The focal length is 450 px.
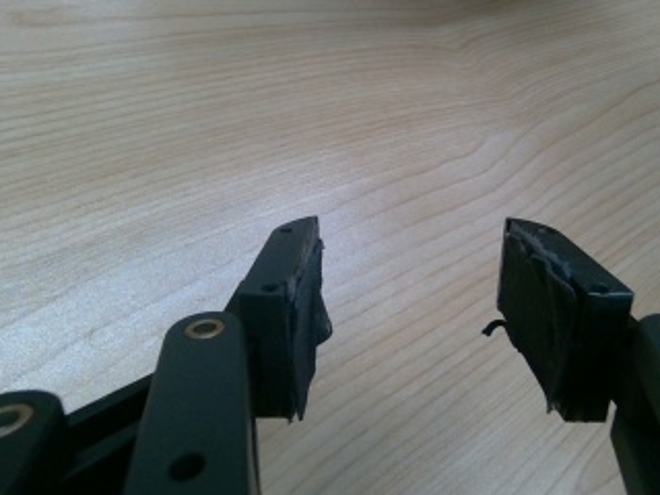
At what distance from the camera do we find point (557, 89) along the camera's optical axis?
218mm

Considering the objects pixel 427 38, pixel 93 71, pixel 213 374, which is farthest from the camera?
pixel 427 38

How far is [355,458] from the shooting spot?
5.19 inches

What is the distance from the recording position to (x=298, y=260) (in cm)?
8.5

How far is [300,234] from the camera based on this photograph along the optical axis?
96 mm

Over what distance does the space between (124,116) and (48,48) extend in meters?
0.033

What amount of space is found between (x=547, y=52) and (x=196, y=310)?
0.710 ft

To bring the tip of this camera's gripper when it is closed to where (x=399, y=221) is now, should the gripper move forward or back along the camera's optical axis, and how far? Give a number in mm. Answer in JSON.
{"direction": "forward", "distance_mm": 55}

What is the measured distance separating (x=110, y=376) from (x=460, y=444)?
4.19 inches

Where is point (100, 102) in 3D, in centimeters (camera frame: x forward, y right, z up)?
(15.0, -7.4, 4.7)

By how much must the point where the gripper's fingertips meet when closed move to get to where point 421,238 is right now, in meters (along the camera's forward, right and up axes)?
(0.055, 0.015, 0.005)

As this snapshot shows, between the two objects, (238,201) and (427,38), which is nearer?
(238,201)

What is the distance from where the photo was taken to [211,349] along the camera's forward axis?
0.068 m

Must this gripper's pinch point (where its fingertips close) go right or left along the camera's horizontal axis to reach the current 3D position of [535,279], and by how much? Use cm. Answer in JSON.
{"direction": "right", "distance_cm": 2.0}

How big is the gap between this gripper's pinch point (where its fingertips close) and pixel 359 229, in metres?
0.050

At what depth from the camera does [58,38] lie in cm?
15.4

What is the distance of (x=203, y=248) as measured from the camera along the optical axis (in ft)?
0.467

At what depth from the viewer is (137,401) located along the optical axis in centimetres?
7.1

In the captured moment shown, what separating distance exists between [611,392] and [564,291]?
20 mm

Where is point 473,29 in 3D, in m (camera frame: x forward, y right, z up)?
(0.215, 0.071, 0.108)

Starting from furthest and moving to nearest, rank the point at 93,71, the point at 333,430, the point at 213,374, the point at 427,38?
the point at 427,38, the point at 93,71, the point at 333,430, the point at 213,374

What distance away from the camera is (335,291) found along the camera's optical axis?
0.148 meters

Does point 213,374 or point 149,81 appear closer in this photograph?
point 213,374

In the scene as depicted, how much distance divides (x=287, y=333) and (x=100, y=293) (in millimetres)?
79

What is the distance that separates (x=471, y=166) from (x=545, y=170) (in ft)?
0.131

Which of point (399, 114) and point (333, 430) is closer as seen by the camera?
point (333, 430)

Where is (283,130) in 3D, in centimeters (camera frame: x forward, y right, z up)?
(16.5, -1.7, 4.2)
